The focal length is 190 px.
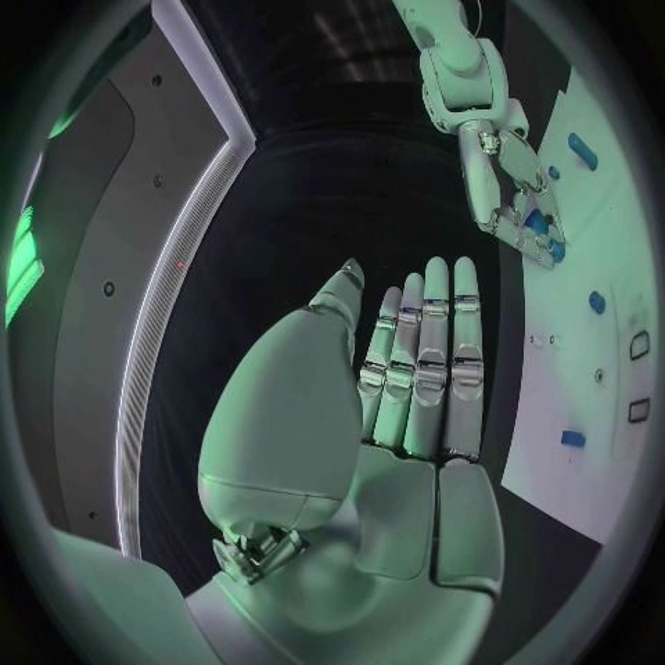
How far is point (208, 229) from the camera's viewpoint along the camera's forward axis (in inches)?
40.35

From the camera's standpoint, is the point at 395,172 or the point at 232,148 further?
the point at 232,148

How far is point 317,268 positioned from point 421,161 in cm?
69.5

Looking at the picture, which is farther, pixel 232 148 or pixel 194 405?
pixel 232 148

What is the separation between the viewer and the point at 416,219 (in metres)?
0.67

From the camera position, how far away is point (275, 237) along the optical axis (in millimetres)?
831

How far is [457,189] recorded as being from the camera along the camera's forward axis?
2.167ft

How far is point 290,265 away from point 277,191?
443mm

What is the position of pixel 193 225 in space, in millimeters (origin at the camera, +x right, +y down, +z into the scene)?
(-927, -564, 955)

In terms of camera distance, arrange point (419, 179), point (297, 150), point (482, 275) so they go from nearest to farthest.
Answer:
point (482, 275) → point (419, 179) → point (297, 150)

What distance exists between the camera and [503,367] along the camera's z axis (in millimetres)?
249

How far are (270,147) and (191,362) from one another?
4.139 feet

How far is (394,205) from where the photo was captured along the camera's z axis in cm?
71.2

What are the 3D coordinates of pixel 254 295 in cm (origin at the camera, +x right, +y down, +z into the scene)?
(-35.4, -13.0, 78.1)

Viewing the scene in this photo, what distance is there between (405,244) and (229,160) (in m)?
1.34

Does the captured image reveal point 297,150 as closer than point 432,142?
No

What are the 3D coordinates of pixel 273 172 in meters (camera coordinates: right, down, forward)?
(-0.380, -0.794, 0.977)

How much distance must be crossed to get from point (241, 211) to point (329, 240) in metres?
0.63

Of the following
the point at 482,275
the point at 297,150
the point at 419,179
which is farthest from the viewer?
the point at 297,150

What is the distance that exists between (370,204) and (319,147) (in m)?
0.55

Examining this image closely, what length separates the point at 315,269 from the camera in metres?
0.73

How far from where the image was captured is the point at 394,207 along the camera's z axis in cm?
71.0

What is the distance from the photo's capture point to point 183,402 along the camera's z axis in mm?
753
